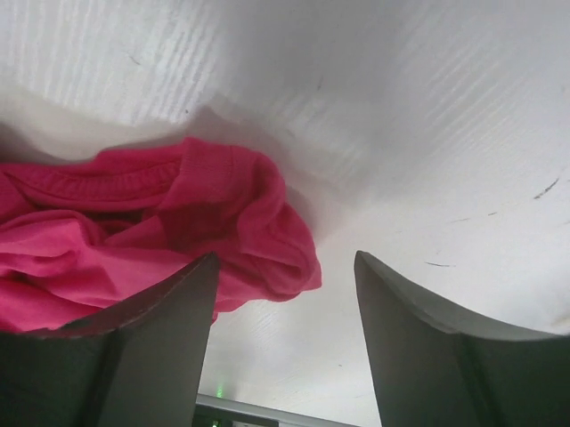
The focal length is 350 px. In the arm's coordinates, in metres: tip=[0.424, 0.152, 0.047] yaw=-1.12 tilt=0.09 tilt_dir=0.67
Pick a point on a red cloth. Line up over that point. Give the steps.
Red cloth: at (93, 231)
Going straight down, the gripper lands at: (283, 250)
Error right in the image: about -0.077 m
Error up in the image: about 0.014 m
Image right, in the arm's axes = (cos(yaw), sin(yaw)) = (cos(-1.12), sin(-1.12)) = (0.436, -0.900)
Image up, in the arm's axes = (-sin(yaw), cos(yaw)) = (0.900, 0.436)
Move = error right * image right + error up * image up = -0.077 * (0.436, -0.900) + 0.014 * (0.900, 0.436) = (-0.021, 0.075) m
Target = tip + move = (0.424, 0.152) + (-0.021, 0.075) = (0.403, 0.227) m
Length of the move = sqrt((-0.021)^2 + 0.075^2) = 0.078 m
Lined up already (within 0.02 m)? 0.078 >= 0.02, so no
